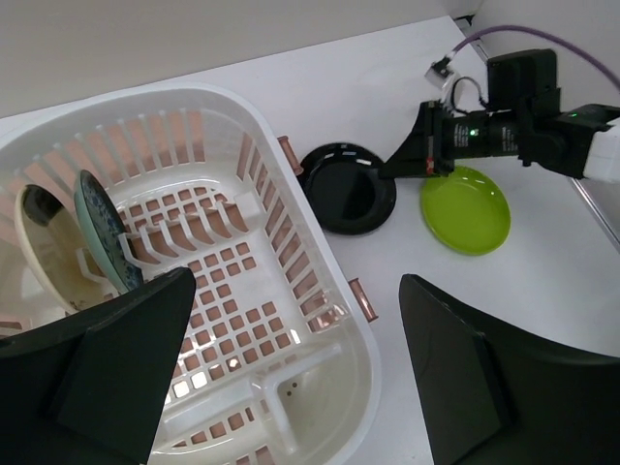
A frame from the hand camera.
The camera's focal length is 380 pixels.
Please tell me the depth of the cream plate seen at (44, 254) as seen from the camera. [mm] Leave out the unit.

353

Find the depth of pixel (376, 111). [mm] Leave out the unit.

646

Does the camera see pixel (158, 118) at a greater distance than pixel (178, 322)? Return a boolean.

True

